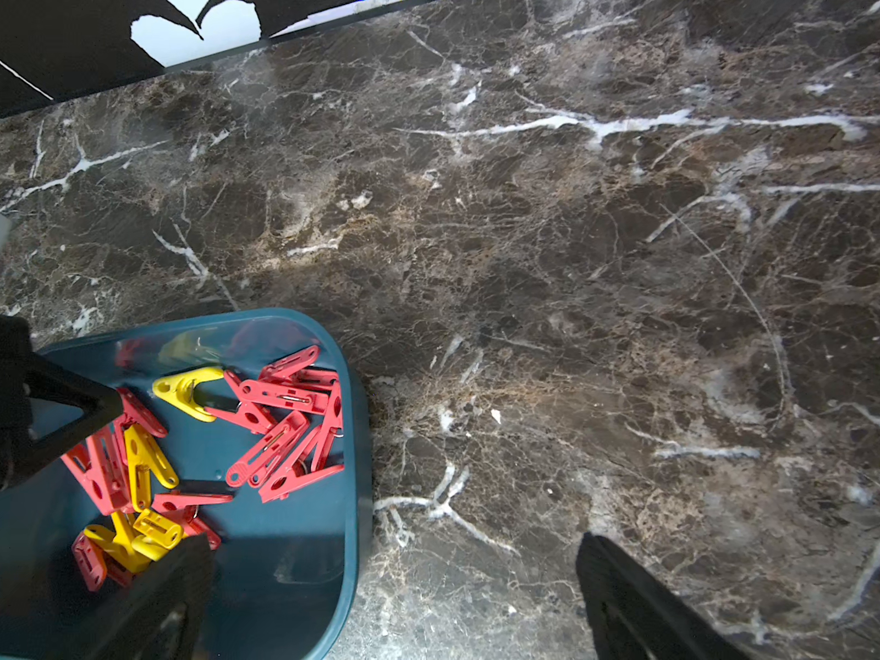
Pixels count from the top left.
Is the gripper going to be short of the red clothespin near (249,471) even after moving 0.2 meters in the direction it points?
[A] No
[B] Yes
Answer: A
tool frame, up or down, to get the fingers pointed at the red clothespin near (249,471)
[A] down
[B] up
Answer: A
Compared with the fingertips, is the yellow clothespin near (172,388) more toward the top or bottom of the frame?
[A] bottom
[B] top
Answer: B
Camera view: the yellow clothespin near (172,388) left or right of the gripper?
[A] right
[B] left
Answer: B
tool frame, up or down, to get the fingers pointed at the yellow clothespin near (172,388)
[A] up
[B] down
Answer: B
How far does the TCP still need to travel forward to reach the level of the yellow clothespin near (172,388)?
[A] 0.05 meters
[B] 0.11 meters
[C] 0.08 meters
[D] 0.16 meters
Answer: D
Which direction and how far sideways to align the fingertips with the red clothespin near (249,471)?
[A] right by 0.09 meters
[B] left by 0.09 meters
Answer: B
